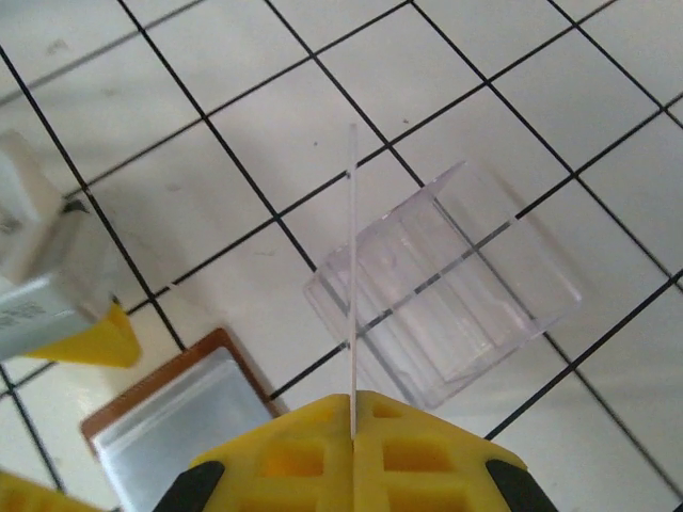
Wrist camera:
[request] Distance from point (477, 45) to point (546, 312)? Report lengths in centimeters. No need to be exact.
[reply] 22 centimeters
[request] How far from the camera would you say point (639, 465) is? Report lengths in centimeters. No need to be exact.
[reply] 26 centimeters
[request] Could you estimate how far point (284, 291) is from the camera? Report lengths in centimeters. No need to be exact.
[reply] 28 centimeters
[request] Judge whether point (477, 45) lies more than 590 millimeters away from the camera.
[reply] No
